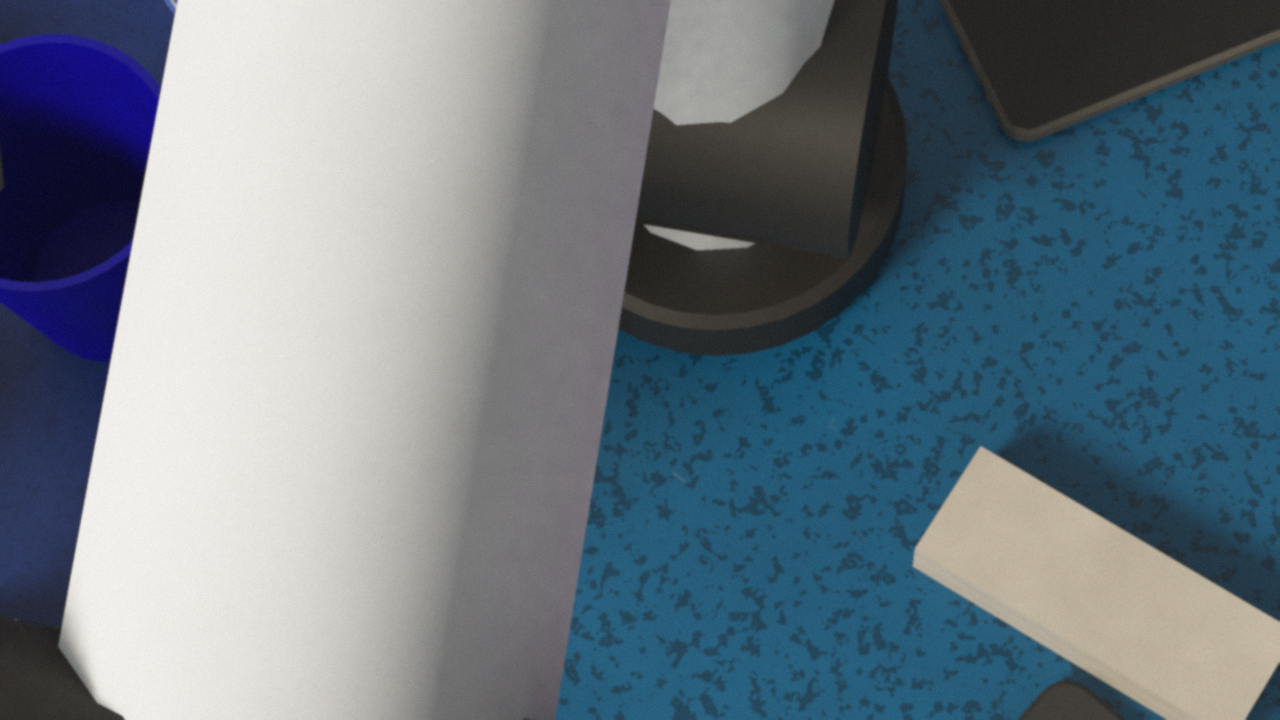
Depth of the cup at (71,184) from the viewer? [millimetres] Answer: 1067
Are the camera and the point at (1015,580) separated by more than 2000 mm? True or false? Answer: false
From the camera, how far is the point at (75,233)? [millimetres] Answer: 1081
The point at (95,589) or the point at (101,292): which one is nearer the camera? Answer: point at (95,589)
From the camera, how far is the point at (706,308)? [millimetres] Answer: 1026
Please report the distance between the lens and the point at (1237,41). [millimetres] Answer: 1076
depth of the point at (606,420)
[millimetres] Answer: 1052
